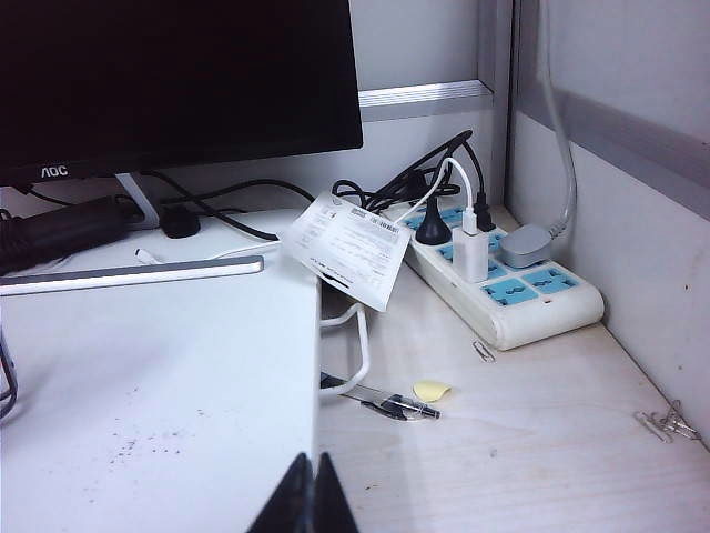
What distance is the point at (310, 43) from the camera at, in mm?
roughly 400 mm
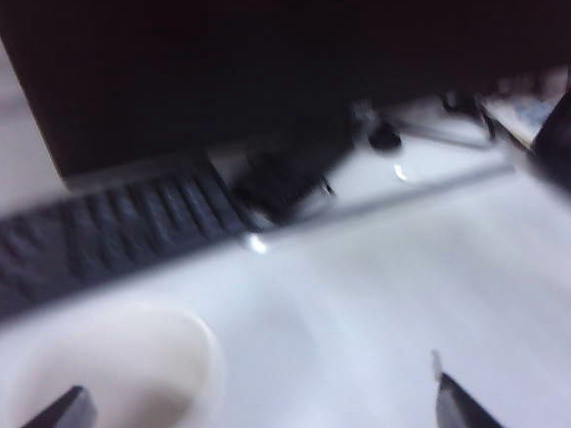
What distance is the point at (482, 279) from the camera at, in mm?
roughly 385 mm
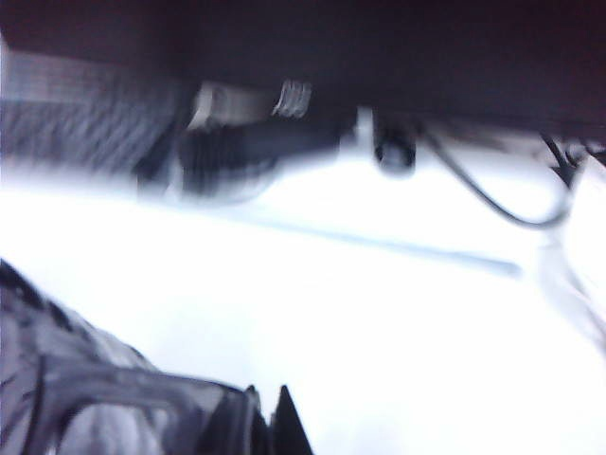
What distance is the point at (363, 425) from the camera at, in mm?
roughly 239 mm
